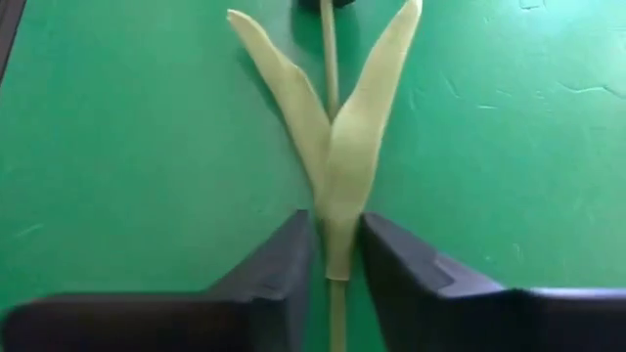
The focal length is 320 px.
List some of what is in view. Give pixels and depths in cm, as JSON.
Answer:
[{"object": "thin stem", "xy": [329, 49], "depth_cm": 12.4}]

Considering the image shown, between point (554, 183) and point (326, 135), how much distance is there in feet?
0.27

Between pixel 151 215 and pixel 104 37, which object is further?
pixel 104 37

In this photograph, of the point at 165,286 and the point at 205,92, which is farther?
the point at 205,92

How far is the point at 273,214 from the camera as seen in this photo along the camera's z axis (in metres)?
0.11

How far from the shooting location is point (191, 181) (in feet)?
0.36

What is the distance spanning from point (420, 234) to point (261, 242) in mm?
52

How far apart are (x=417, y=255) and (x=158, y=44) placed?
12.6 centimetres

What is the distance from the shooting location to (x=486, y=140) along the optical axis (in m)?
0.12

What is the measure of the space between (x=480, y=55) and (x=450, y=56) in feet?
0.04

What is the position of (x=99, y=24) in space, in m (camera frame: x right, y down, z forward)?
(-0.090, -0.062, 0.132)

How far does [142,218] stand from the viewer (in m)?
0.11

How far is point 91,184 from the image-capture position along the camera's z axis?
4.31 inches

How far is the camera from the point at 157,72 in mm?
125

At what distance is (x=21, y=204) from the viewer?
10.6cm

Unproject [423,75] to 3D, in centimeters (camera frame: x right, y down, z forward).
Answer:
(4.4, -3.9, 12.6)

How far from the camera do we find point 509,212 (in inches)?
4.26
